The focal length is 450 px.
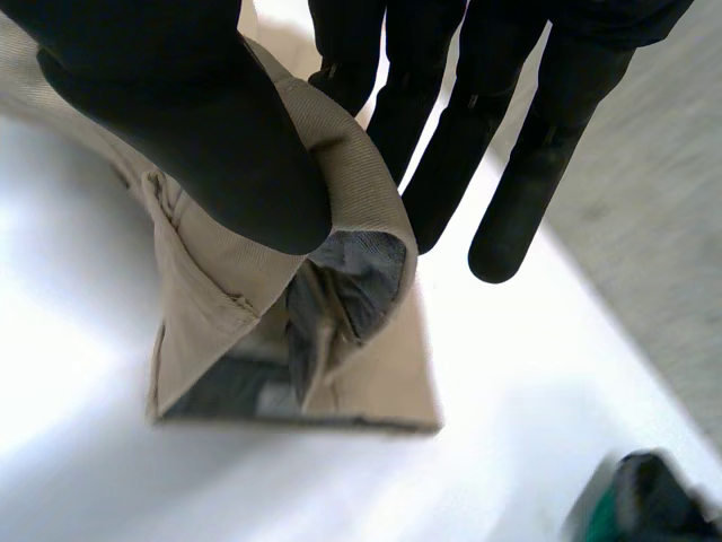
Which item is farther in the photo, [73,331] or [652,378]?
[652,378]

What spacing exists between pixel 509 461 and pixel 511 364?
104 mm

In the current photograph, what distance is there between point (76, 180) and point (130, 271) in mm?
76

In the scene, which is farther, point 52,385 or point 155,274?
point 155,274

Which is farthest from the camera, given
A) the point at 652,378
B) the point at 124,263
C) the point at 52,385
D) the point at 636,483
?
the point at 652,378

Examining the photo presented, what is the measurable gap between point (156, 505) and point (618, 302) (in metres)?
0.656

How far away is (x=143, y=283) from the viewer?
28.2 centimetres

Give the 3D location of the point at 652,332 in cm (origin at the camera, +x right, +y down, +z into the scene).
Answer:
(42.6, 9.4, 63.5)

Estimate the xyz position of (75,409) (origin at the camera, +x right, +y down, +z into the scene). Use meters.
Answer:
(-0.146, 0.073, 0.228)

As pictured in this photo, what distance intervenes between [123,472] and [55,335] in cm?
8.3

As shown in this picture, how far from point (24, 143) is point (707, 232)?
72.2cm

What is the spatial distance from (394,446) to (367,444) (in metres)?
0.024

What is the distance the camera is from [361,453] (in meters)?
0.305

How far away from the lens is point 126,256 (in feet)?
0.936

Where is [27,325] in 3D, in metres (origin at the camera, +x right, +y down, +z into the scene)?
(-0.177, 0.031, 0.237)

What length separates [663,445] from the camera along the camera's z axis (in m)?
0.538

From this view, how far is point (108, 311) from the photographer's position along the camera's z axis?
262 millimetres

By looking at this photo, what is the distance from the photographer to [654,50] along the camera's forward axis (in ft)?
1.811

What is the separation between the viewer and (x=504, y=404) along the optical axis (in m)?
0.412

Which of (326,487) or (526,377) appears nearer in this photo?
(326,487)

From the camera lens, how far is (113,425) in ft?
0.764

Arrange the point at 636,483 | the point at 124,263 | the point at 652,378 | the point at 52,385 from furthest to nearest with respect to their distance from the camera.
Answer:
the point at 652,378 → the point at 636,483 → the point at 124,263 → the point at 52,385

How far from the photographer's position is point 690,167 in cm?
55.8
